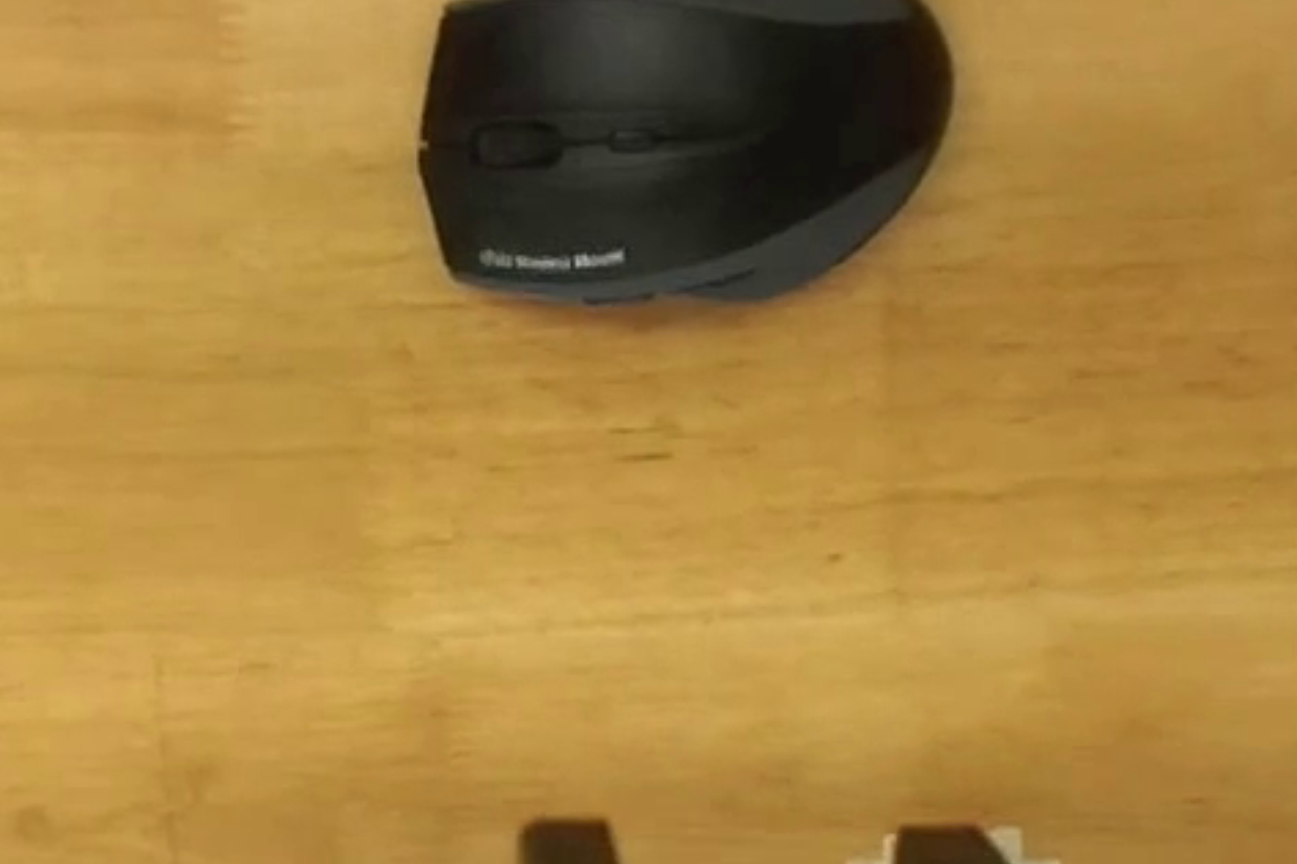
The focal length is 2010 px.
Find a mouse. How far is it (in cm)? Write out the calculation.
Pixel: (684, 111)
Edge pixels: (425, 204), (946, 52)
Apparent size = √((946 − 425)² + (204 − 52)²) = 543 px
Physical size ≈ 10.4 cm
Distance from the camera = focal length × physical size / apparent size = 2010 × 10.4 / 543 = 38.5 cm
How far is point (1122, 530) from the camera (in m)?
0.438
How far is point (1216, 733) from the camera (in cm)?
45.3
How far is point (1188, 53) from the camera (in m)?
0.405
